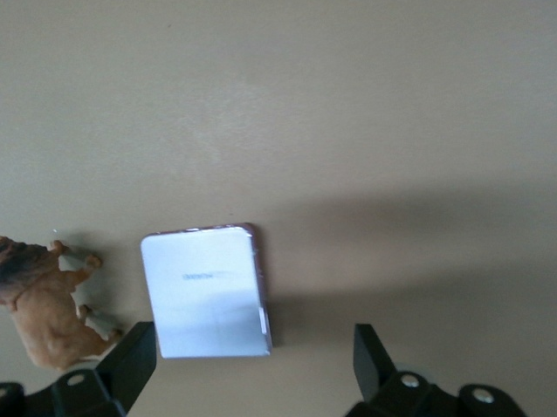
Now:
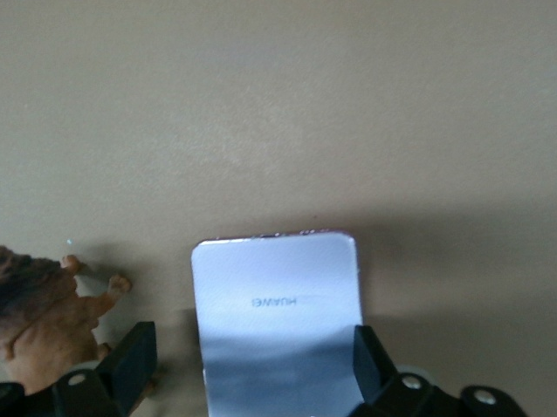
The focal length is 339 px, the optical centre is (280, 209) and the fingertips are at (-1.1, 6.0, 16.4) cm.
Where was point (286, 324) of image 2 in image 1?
[206, 291]
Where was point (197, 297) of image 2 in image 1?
[146, 274]
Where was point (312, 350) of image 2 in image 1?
[225, 309]
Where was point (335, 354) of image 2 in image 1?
[240, 311]
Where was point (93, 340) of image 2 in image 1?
[72, 300]
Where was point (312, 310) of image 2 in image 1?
[224, 281]
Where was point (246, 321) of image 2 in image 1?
[180, 289]
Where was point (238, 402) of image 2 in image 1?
[181, 346]
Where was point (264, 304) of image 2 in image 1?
[191, 278]
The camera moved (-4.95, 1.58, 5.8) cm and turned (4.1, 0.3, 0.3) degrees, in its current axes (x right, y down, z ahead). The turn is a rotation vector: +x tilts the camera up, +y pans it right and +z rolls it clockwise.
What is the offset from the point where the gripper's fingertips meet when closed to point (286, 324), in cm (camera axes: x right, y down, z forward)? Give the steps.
Same point in image 1: (206, 291)
Lens distortion: small
With the camera's turn undone = (206, 291) rotated by (-4.1, -0.3, -0.3) degrees = (203, 318)
Parallax in x = 203 − 286 = -83 px
Pixels from centre = 203 − 280 = -77 px
Depth = (focal length × move right − pixels from centre × move ahead) ÷ parallax = (339 × (-4.95) − (-77) × 5.8) ÷ (-83) = (-1678.05 − (-446.6)) ÷ (-83) = -1231.45 ÷ (-83) = 14.8 cm
Right of the camera = (x − centre x) × depth ÷ focal length = (286 − 280) × 14.8 ÷ 339 = 0.3 cm
Down from the camera = (y − centre y) × depth ÷ focal length = (324 − 209) × 14.8 ÷ 339 = 5.0 cm
From the fingertips = (right, down, depth) − fingertips = (0.3, 5.0, 14.8) − (-1.1, 6.0, 16.4) = (1.4, -1.0, -1.6) cm
Is that point where the fingertips would close? maybe
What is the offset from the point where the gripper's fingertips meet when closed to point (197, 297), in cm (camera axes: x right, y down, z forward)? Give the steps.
Same point in image 1: (146, 274)
Lens distortion: small
With the camera's turn undone = (146, 274) rotated by (-4.1, -0.3, -0.3) degrees = (142, 300)
Parallax in x = 142 − 197 = -55 px
Pixels from centre = 142 − 280 = -138 px
Depth = (focal length × move right − pixels from centre × move ahead) ÷ parallax = (339 × (-4.95) − (-138) × 5.8) ÷ (-55) = (-1678.05 − (-800.4)) ÷ (-55) = -877.65 ÷ (-55) = 16.0 cm
Right of the camera = (x − centre x) × depth ÷ focal length = (197 − 280) × 16.0 ÷ 339 = -3.9 cm
Down from the camera = (y − centre y) × depth ÷ focal length = (297 − 209) × 16.0 ÷ 339 = 4.2 cm
From the fingertips = (right, down, depth) − fingertips = (-3.9, 4.2, 16.0) − (-1.1, 6.0, 16.4) = (-2.8, -1.8, -0.4) cm
Is that point where the fingertips would close? no
